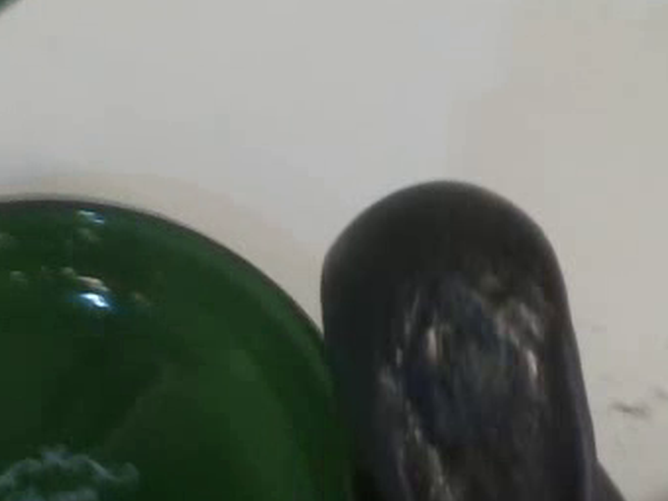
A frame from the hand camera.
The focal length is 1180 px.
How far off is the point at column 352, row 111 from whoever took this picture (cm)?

44.6cm

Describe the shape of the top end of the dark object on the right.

Rounded, like a dome

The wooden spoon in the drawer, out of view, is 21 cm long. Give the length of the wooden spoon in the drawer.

The wooden spoon in the drawer is 21 cm long.

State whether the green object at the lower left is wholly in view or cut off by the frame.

Cut off by the frame

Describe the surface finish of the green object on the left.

It is smooth and glossy, with bright reflections on it.

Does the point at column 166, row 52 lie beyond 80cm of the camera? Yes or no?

no

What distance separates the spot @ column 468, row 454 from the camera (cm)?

15.4cm

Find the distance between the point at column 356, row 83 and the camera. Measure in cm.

44.9cm

